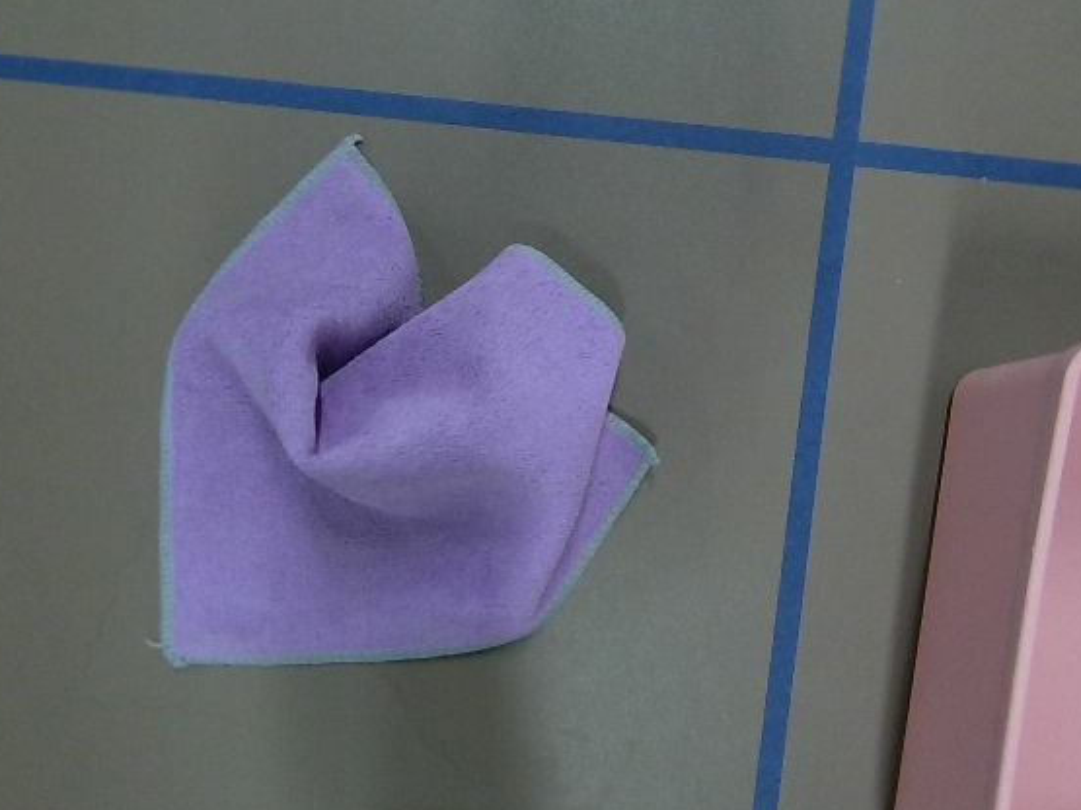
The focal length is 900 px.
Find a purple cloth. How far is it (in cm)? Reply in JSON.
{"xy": [396, 476], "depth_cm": 30.7}
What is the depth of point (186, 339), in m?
0.35
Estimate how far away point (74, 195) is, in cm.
36.7
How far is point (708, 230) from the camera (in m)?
0.36
